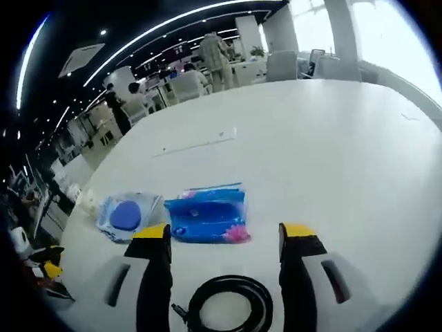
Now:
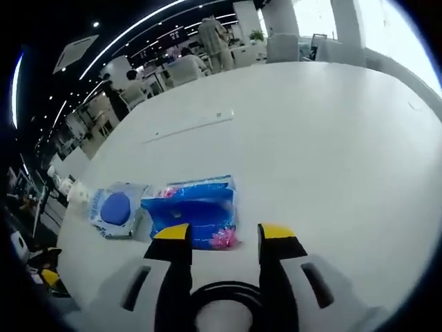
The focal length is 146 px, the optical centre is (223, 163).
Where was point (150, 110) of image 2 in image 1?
[155, 125]
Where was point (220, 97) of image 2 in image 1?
[224, 115]
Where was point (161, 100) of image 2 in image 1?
[165, 115]
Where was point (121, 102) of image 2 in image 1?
[123, 114]
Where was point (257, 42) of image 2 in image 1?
[258, 58]
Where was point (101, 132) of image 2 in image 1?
[102, 141]
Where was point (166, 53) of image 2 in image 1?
[169, 66]
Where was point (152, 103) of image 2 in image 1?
[156, 118]
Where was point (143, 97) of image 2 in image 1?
[144, 110]
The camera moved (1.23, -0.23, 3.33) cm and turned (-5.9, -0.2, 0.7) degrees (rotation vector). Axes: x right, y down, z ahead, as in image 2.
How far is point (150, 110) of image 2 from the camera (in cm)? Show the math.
Match in image 1: (155, 125)
Lens distortion: too large to triangulate
Depth ≈ 69.3 cm
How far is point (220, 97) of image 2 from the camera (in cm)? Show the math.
Match in image 1: (224, 115)
Lens distortion: too large to triangulate
Depth ≈ 49.5 cm
